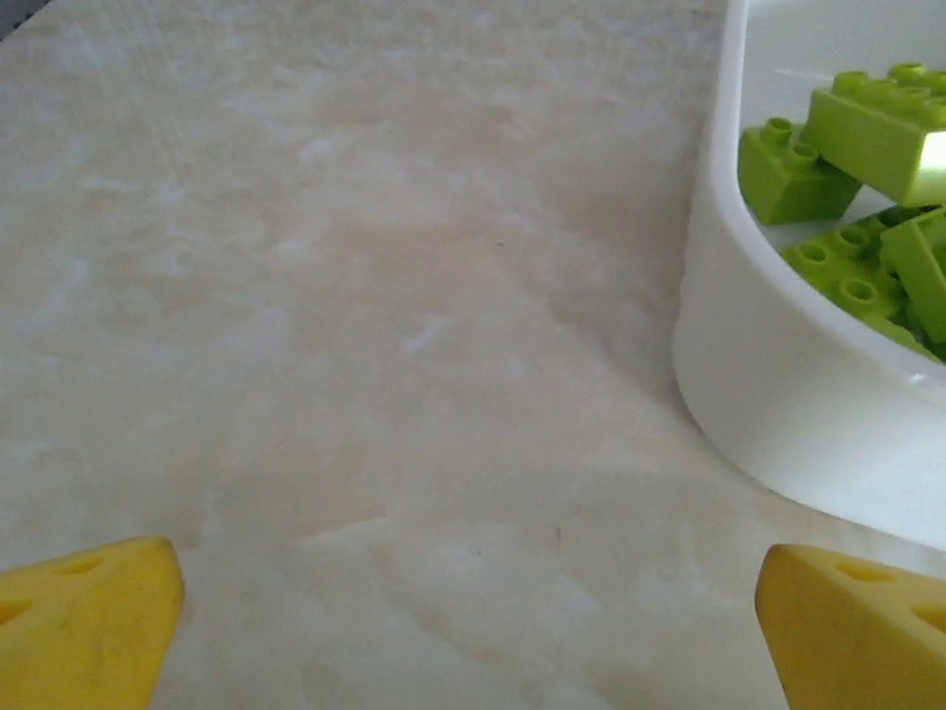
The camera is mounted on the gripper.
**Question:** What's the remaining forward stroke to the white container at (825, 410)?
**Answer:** 0.023 m from the fingertips.

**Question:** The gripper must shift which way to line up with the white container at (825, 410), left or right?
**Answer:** Right!

